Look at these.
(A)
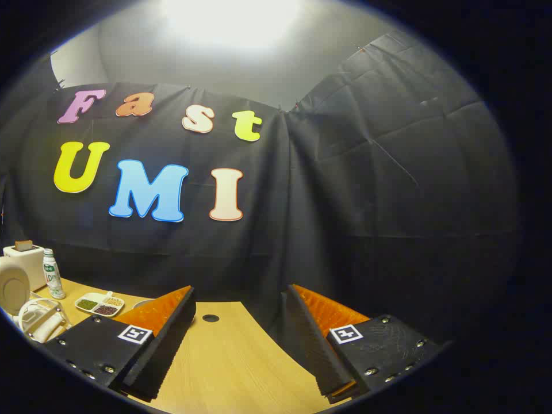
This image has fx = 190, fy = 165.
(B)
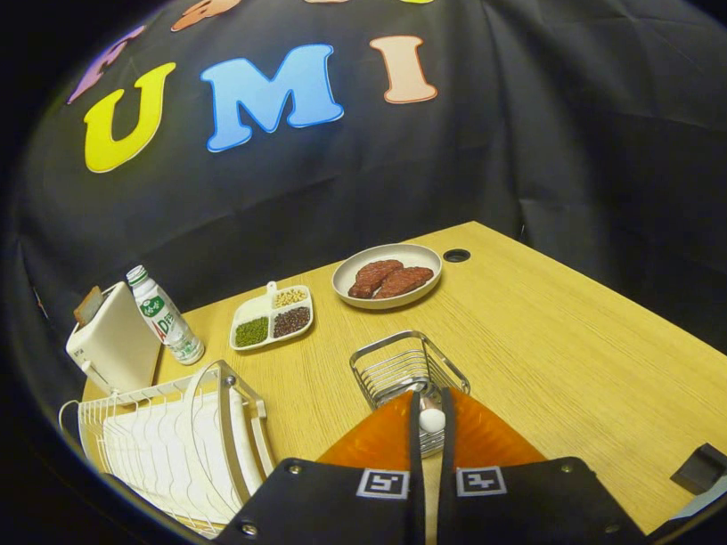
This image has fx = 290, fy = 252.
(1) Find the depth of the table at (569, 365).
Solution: 9.7 in
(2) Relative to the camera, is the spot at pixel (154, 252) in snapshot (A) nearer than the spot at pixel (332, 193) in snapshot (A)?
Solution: Yes
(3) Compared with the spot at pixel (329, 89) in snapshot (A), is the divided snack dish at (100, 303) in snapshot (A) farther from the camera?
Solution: No
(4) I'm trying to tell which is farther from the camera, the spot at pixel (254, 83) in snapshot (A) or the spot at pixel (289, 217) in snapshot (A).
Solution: The spot at pixel (254, 83) in snapshot (A)
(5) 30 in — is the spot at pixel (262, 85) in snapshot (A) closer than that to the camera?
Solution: No
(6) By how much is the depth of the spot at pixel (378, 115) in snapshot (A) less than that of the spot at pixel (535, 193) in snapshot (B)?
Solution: 6.3 in
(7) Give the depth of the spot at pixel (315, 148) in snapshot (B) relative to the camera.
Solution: 27.3 in
